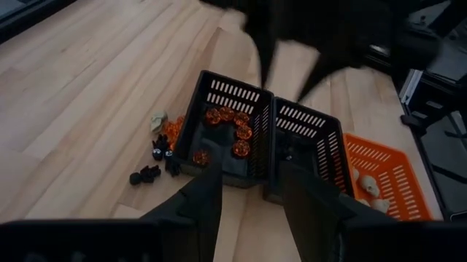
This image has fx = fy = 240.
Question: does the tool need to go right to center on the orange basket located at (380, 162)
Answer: Yes.

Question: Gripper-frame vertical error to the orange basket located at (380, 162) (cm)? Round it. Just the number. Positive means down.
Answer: 12

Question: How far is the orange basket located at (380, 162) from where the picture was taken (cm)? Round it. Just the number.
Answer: 38

